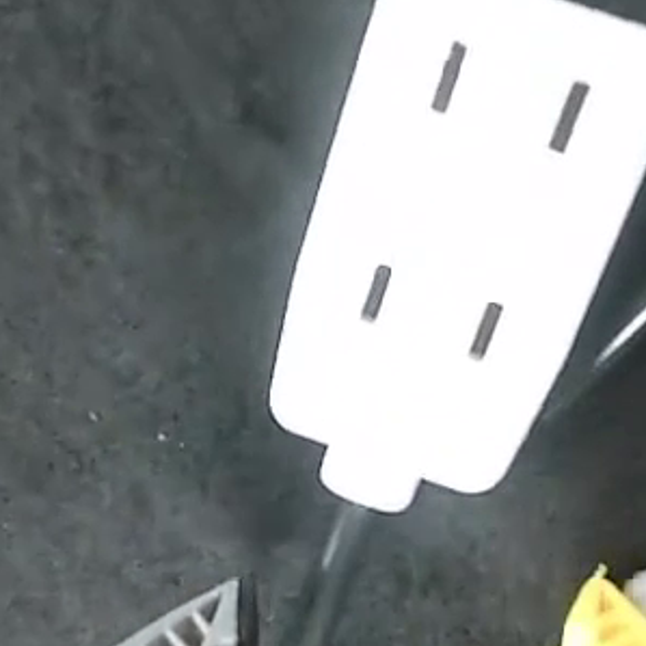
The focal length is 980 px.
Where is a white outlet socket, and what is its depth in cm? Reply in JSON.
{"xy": [476, 230], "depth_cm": 10.1}
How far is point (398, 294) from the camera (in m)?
0.105
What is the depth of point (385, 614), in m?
0.136
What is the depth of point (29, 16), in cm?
11.8
